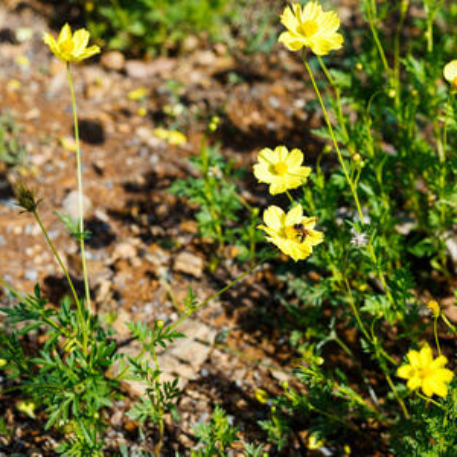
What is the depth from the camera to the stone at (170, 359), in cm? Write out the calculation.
Opposite edges: (122, 381), (213, 344)
Real span parallel to the image plane ≈ 10.9 cm
Span in the image = √((213 − 122)² + (381 − 344)²) = 98 px
Focal length ≈ 1690 px
Distance = focal length × real span / span in the image = 1690 × 10.9 / 98 = 188.0 cm
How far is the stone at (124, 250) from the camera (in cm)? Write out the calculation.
Opposite edges: (113, 250), (137, 250)
Real span parallel to the image plane ≈ 2.8 cm
Span in the image = 137 − 113 = 24 px
Distance = focal length × real span / span in the image = 1690 × 2.8 / 24 = 197.2 cm
